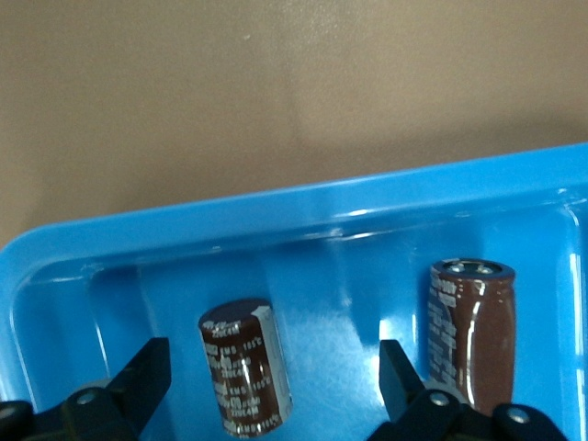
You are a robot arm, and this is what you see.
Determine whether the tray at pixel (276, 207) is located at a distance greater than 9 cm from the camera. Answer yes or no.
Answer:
yes
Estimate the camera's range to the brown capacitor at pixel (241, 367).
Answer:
about 13.0 cm
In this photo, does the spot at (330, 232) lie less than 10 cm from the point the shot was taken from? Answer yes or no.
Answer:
no
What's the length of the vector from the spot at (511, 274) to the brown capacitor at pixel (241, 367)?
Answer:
about 10.6 cm
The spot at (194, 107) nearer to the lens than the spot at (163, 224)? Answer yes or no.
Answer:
no
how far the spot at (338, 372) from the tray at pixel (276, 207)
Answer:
about 8.8 cm
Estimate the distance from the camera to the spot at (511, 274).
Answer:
about 13.1 cm
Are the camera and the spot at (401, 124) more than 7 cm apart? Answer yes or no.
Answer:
yes
